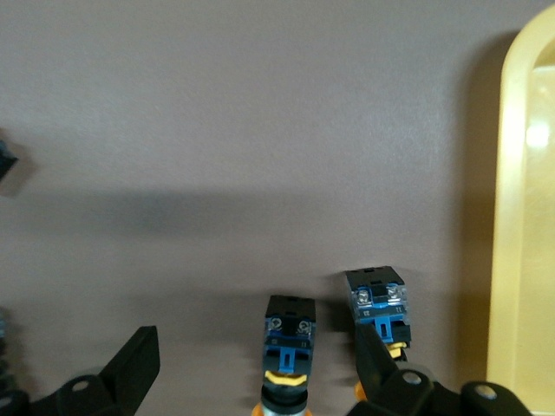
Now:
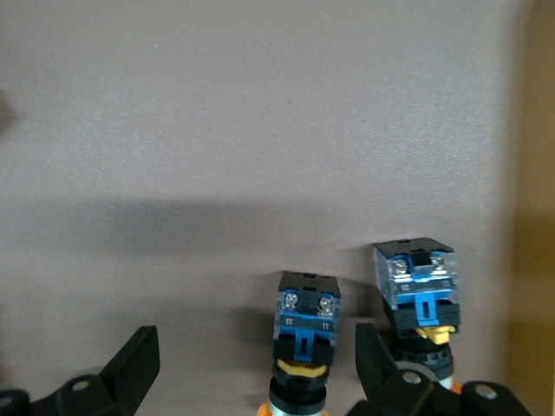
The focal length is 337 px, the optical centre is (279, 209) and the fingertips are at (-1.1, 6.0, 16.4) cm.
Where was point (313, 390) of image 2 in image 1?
[296, 395]
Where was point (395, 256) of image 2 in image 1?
[358, 287]
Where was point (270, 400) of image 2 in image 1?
[262, 403]
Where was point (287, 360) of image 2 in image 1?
[274, 371]
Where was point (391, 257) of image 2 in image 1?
[355, 289]
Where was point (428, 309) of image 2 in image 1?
[385, 330]
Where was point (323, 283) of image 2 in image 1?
[302, 308]
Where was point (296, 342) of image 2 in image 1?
[280, 358]
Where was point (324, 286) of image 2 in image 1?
[303, 310]
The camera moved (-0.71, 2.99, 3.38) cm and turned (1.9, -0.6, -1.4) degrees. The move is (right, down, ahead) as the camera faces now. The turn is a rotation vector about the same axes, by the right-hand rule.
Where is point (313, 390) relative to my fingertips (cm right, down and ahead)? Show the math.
Match in image 1: (296, 395)
Lens distortion: small, but there's too little parallax to triangulate reliably
Depth ≈ 16.0 cm
Right of the camera = (x − centre x) × depth ÷ focal length = (313 − 279) × 16.0 ÷ 337 = 1.6 cm
Down from the camera = (y − centre y) × depth ÷ focal length = (390 − 209) × 16.0 ÷ 337 = 8.6 cm
Offset = (right, down, depth) − fingertips = (1.6, 8.6, 16.0) − (-1.1, 6.0, 16.4) = (2.7, 2.6, -0.4) cm
Between the fingers? no
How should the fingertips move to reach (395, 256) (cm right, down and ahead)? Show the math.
Match in image 1: (358, 287)
Lens distortion: small
Corrected for the turn = (358, 287) rotated by (-1.9, 0.6, 1.4) degrees = (360, 301)
Parallax in y = 301 − 256 = 45 px
Pixels from centre = 301 − 209 = 92 px
Depth = (focal length × move down − pixels from centre × move ahead) ÷ parallax = (337 × 2.99 − 92 × 3.38) ÷ 45 = (1007.63 − 310.96) ÷ 45 = 696.67 ÷ 45 = 15.5 cm
Right of the camera = (x − centre x) × depth ÷ focal length = (395 − 279) × 15.5 ÷ 337 = 5.3 cm
Down from the camera = (y − centre y) × depth ÷ focal length = (256 − 209) × 15.5 ÷ 337 = 2.2 cm
Offset = (right, down, depth) − fingertips = (5.3, 2.2, 15.5) − (-1.1, 6.0, 16.4) = (6.4, -3.8, -0.9) cm
Between the fingers? no
